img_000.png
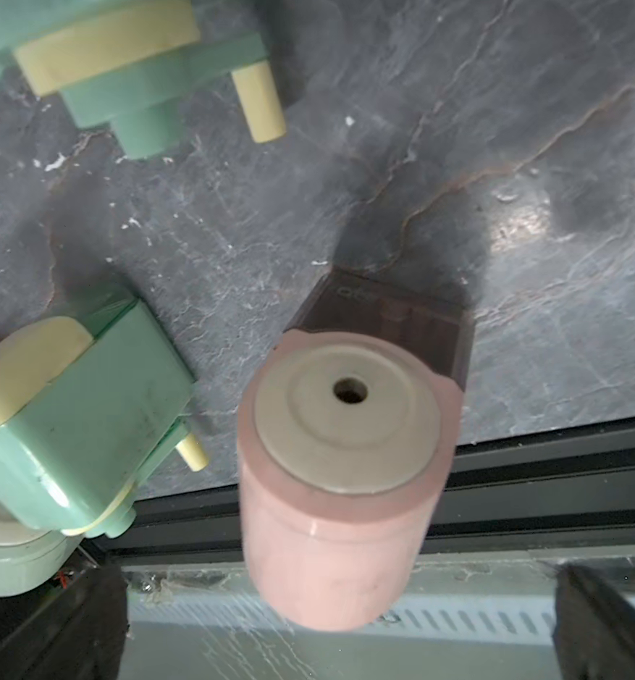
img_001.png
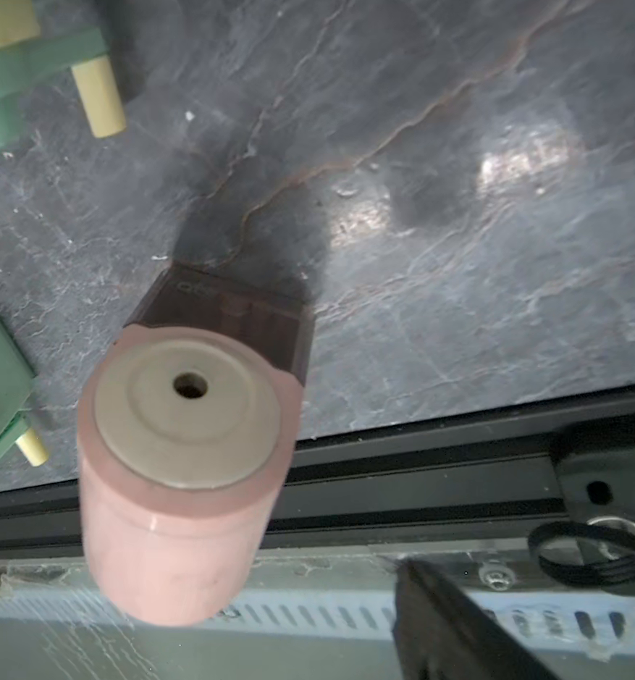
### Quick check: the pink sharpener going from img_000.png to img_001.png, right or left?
left

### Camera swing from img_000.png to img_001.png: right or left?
right

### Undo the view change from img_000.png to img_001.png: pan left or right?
left

